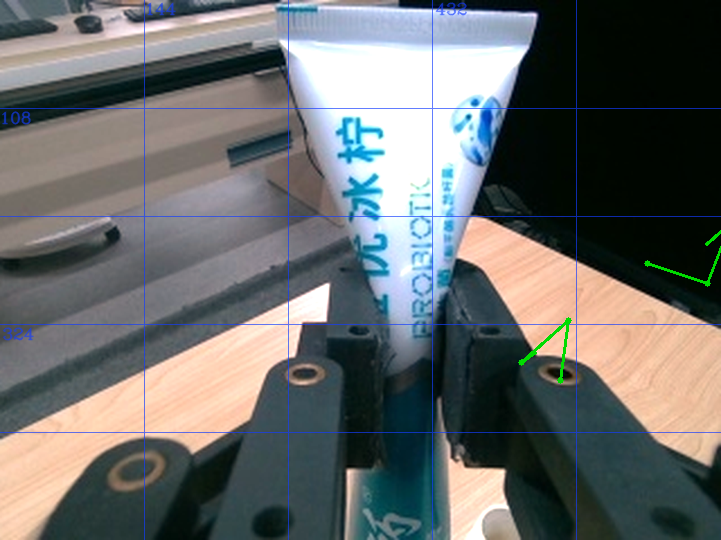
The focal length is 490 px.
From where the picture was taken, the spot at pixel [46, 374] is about 125.3 centimeters away.
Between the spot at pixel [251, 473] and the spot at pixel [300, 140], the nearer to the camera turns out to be the spot at pixel [251, 473].
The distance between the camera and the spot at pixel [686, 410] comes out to 36.7 centimeters.
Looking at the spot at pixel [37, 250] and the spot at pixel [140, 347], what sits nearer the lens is the spot at pixel [140, 347].
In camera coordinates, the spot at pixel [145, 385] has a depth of 42.1 centimeters.
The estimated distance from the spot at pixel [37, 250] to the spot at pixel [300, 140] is 96.1 centimeters.
